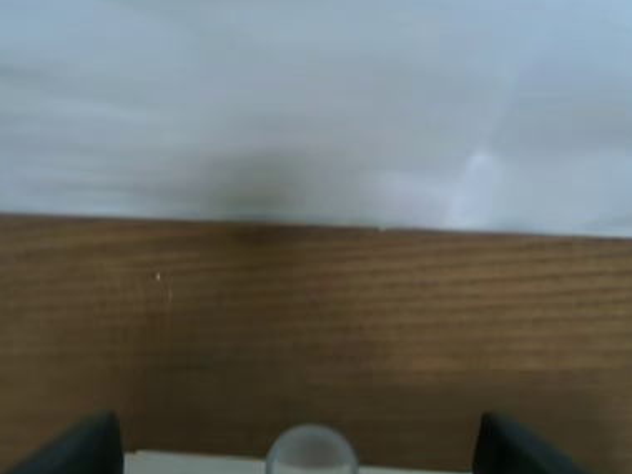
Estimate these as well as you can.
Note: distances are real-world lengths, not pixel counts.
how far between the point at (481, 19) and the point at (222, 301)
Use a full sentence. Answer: The direct distance between the point at (481, 19) and the point at (222, 301) works out to 16.9 cm.
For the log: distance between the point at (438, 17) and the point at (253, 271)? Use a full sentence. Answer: Taking depth into account, the point at (438, 17) and the point at (253, 271) are 14.6 cm apart.
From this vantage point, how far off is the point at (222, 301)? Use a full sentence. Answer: The z-distance from the camera to the point at (222, 301) is 26.6 cm.
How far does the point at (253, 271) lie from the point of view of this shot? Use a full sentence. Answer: The image puts the point at (253, 271) at a depth of 27.7 cm.
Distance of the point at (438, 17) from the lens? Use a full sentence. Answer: The distance from the camera to the point at (438, 17) comes out to 20.6 cm.
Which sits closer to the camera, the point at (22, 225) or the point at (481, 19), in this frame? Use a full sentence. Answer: Between the point at (22, 225) and the point at (481, 19), the one that comes first in depth is the point at (481, 19).
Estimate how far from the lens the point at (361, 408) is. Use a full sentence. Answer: From the viewpoint of this photo, the point at (361, 408) is 23.6 cm away.
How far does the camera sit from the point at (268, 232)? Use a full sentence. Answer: The camera is separated from the point at (268, 232) by 29.4 cm.
